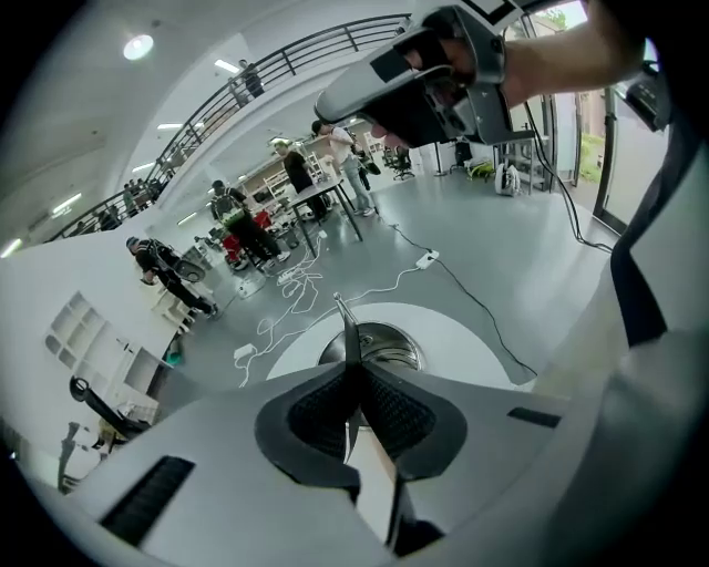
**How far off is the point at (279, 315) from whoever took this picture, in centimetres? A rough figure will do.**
Close to 207 cm.

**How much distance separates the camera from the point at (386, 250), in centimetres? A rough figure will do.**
The camera is 223 cm from the point at (386, 250).

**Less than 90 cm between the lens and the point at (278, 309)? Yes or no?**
no

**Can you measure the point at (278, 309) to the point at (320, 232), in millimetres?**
About 2218 mm, straight-line.

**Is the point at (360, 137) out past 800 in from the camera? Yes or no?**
no

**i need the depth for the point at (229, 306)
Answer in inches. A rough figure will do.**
Close to 113 in.

